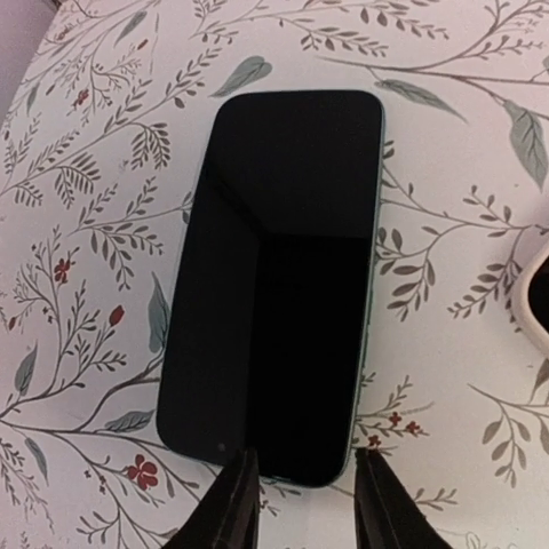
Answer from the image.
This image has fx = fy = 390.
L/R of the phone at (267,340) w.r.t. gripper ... Left.
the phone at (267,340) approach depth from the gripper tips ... 4.3 cm.
